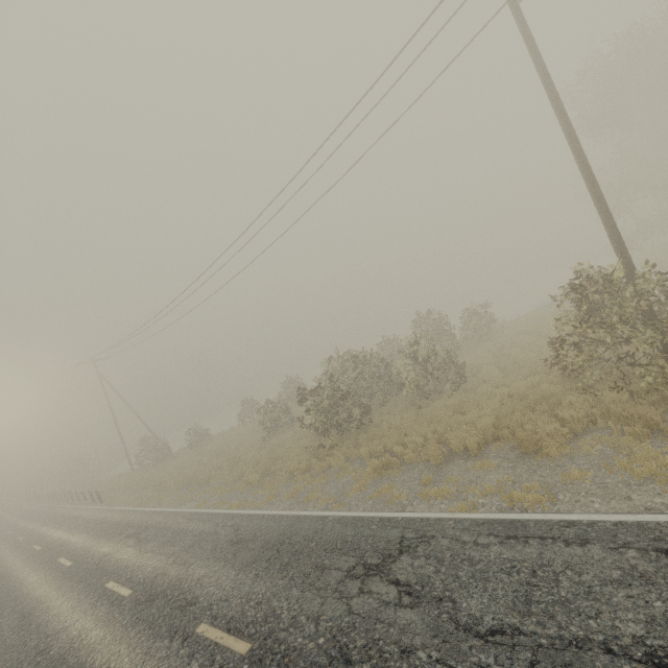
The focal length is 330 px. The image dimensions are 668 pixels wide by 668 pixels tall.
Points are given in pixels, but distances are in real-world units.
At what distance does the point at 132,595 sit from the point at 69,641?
4.68 ft

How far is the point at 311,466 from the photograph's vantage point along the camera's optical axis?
527 inches

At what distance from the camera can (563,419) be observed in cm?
916

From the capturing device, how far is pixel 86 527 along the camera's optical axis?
739 inches

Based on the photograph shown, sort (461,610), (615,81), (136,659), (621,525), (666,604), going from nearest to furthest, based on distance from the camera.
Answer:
(666,604), (461,610), (621,525), (136,659), (615,81)

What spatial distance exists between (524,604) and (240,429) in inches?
1075

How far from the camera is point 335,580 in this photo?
6.43m

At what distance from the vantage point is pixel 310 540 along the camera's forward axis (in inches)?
323

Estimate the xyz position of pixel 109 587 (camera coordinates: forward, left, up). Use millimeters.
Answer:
(10227, 6887, -7750)

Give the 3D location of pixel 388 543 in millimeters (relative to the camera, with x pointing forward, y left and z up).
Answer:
(6895, -1131, -4320)

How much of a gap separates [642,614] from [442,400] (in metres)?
10.5

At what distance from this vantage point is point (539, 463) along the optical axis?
769 centimetres

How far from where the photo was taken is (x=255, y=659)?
17.8 ft

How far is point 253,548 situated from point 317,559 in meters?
2.56

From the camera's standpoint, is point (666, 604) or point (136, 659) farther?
point (136, 659)

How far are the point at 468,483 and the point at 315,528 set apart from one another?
13.2ft

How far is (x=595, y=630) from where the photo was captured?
3.86 meters

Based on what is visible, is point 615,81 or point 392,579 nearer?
point 392,579

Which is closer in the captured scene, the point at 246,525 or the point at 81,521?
the point at 246,525

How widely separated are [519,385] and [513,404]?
5.93 feet

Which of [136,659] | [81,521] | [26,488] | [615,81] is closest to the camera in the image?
[136,659]

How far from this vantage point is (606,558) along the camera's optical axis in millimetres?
4668
